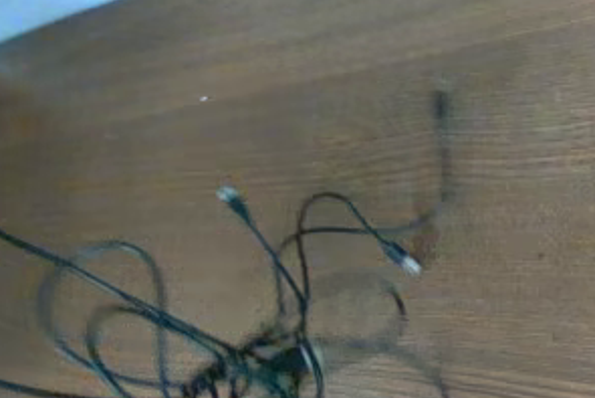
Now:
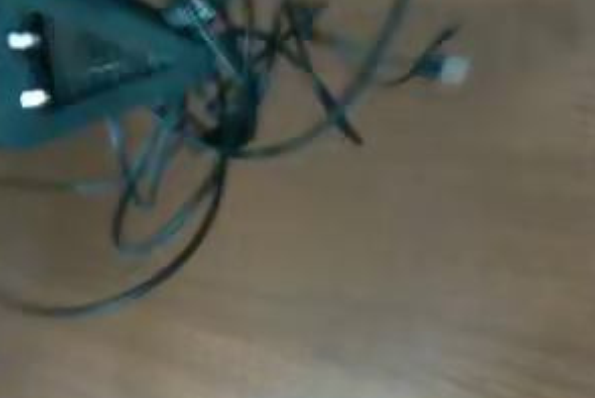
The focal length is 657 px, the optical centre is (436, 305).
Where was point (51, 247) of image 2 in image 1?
[0, 332]
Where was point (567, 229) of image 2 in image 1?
[449, 254]
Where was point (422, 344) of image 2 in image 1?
[339, 370]
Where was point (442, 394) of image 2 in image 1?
out of view
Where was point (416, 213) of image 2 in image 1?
[325, 257]
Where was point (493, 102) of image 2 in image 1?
[379, 155]
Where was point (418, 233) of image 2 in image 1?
[328, 274]
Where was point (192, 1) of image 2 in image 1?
moved
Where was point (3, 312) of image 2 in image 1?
out of view
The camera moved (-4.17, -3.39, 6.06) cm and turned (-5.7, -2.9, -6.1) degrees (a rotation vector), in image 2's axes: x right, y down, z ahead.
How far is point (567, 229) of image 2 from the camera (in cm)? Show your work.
Same point in image 1: (449, 254)
Lens distortion: small
With the camera's turn undone = (449, 254) rotated by (5.7, 2.9, 6.1) degrees = (492, 191)
Shift in x = 492 - 567 = -75 px
Pixels from centre = 492 - 436 = 56 px
Depth = (focal length · move right - pixels from centre · move ahead) / shift = (657 · (-4.17) - 56 · 6.06) / (-75) = (-2739.69 - 339.36) / (-75) = -3079.05 / (-75) = 41.1 cm
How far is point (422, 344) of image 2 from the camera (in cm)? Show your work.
Same point in image 1: (339, 370)
Lens distortion: small
With the camera's turn undone = (339, 370) rotated by (5.7, 2.9, 6.1) degrees = (370, 296)
Shift in x = 370 - 422 = -52 px
Pixels from centre = 370 - 436 = -66 px
Depth = (focal length · move right - pixels from centre · move ahead) / shift = (657 · (-4.17) - (-66) · 6.06) / (-52) = (-2739.69 - (-399.96)) / (-52) = -2339.73 / (-52) = 45.0 cm
